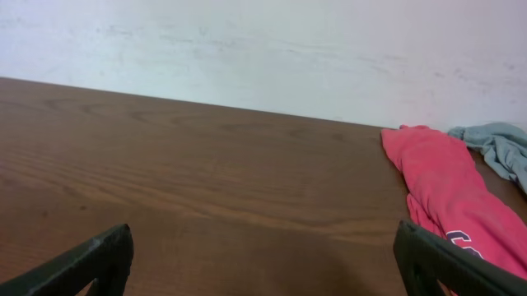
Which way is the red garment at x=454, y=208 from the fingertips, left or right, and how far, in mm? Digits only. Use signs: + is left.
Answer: -239
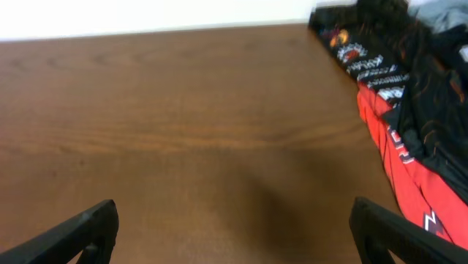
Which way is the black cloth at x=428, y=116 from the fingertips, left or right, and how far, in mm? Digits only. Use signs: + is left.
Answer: -242
